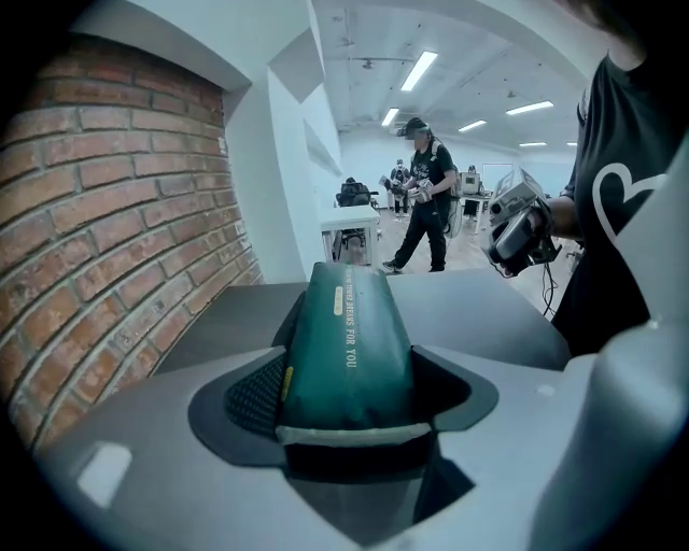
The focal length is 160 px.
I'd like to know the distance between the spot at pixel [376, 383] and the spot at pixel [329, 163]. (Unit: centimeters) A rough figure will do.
307 centimeters.
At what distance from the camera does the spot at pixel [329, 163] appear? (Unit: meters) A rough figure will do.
2.44 meters.
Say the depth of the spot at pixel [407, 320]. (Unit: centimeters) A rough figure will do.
28 centimeters.
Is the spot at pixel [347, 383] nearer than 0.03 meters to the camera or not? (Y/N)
N.
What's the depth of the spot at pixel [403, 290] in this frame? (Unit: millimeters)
360 millimeters.
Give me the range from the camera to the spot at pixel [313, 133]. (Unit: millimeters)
1095 millimeters.
